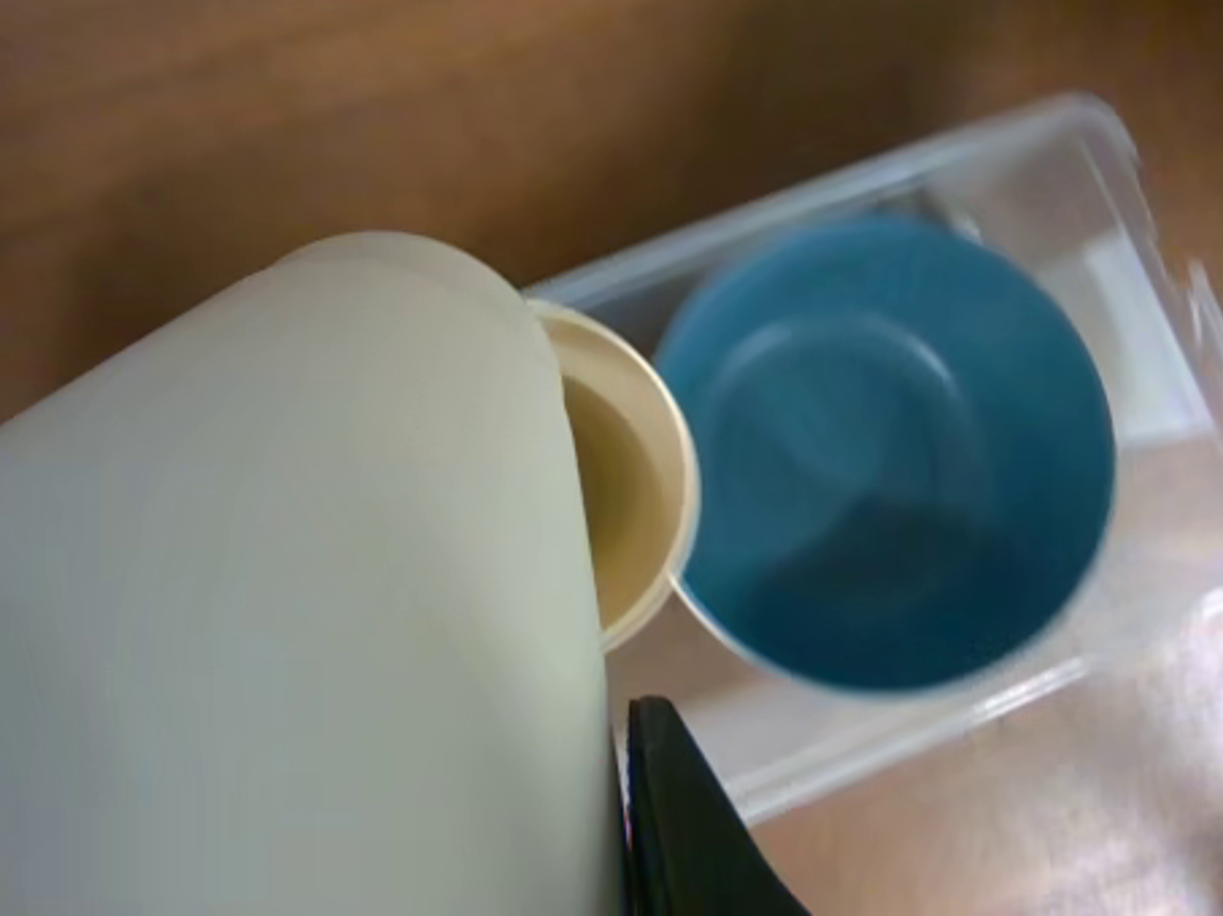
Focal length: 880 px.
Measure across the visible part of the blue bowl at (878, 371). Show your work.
Real size ≈ 16.5 cm
Edges: (862, 220), (921, 687)
Apparent size = sqrt((921 - 862)^2 + (687 - 220)^2) = 471 px
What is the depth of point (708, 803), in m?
0.068
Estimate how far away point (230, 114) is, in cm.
39.8
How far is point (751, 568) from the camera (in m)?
0.359
